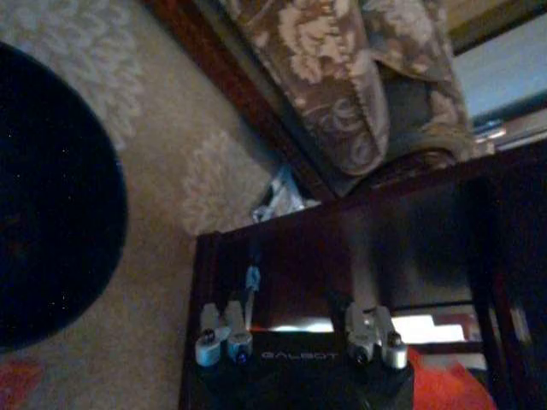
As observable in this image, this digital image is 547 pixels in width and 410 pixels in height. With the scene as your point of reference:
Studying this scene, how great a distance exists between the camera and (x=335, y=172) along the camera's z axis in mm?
1186

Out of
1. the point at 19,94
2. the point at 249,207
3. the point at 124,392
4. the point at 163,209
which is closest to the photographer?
the point at 19,94

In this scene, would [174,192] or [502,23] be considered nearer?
[174,192]

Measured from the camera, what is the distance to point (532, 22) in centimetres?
219.6

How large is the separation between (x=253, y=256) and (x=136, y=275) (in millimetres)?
284

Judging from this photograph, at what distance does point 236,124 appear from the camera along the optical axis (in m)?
0.965

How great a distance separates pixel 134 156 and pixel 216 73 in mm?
304

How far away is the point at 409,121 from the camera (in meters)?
1.054

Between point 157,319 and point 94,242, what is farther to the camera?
point 157,319

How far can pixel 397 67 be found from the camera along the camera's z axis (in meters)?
1.013

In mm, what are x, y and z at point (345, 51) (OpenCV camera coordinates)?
(169, -289, 684)

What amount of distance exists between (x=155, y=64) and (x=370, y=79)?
0.603 m

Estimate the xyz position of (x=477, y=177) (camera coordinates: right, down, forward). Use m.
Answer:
(0.338, -0.039, 0.466)

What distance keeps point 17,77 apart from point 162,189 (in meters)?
0.387

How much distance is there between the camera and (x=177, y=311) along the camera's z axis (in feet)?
2.156

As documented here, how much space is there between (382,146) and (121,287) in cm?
86.9

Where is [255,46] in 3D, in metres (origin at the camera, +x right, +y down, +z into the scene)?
(-0.048, -0.272, 0.624)

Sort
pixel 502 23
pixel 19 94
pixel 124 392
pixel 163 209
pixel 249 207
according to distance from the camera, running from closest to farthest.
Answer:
pixel 19 94, pixel 124 392, pixel 163 209, pixel 249 207, pixel 502 23

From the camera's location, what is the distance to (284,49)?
0.636 meters

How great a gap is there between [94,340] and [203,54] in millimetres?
567

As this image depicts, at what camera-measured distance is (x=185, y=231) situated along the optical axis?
28.11 inches

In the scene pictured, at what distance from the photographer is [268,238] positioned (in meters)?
0.665

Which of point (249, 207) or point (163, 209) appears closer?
point (163, 209)
